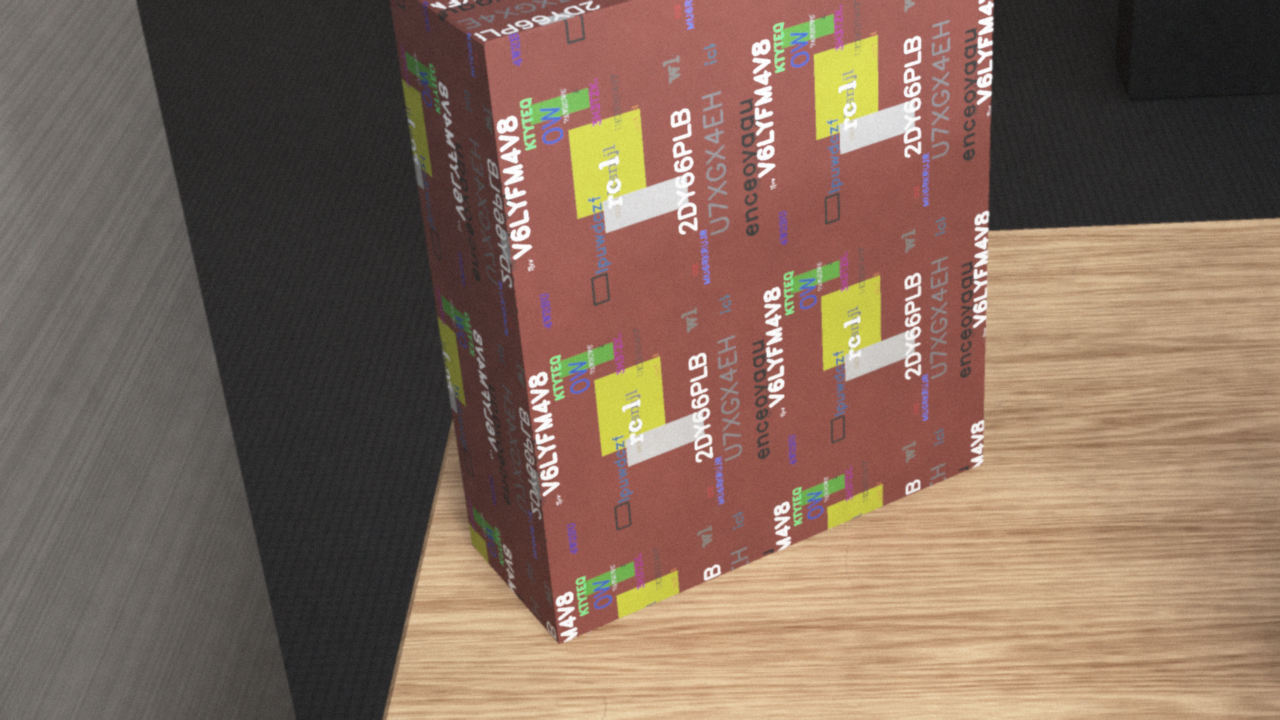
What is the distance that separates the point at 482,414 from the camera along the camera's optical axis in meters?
0.617

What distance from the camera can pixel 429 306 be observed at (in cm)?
221.6

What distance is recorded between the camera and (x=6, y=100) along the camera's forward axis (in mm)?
675

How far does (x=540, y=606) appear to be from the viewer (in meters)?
0.629

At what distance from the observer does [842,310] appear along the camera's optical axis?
62.5cm

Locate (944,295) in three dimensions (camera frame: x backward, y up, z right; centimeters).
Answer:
(-64.5, 2.1, 10.1)

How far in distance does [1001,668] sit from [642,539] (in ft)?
0.393

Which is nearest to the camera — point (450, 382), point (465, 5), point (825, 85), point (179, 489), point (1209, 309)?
point (465, 5)

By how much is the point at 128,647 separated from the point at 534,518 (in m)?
0.250

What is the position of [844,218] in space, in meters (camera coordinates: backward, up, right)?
(-0.608, 0.044, 0.064)

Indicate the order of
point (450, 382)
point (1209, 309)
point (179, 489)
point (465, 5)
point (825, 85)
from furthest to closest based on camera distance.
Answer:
point (179, 489) > point (1209, 309) > point (450, 382) > point (825, 85) > point (465, 5)

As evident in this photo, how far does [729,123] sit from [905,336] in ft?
0.379

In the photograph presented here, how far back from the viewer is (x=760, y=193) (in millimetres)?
586

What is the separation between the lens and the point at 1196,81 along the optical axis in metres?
2.518

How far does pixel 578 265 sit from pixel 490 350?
4.6 cm

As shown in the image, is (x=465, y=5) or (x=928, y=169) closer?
(x=465, y=5)

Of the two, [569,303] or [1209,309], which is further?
[1209,309]

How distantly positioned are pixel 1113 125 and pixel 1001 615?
196.2cm

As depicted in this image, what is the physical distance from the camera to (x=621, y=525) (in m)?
0.616

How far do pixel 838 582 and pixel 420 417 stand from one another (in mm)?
1407

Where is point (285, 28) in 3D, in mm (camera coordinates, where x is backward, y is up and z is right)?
(-2989, 511, -547)

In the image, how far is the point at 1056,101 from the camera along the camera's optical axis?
255.7 centimetres

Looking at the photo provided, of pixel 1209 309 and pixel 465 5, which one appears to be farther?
pixel 1209 309
